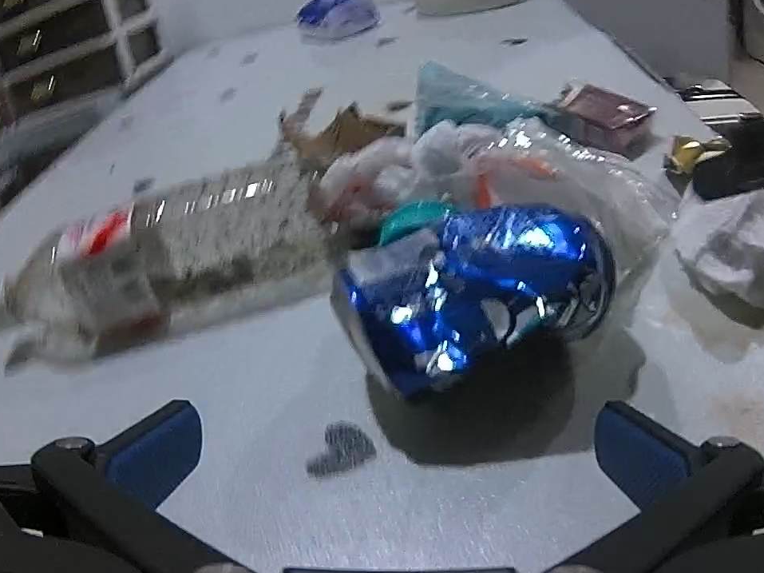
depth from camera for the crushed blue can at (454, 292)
The crushed blue can at (454, 292) sits 0.217 metres from the camera.
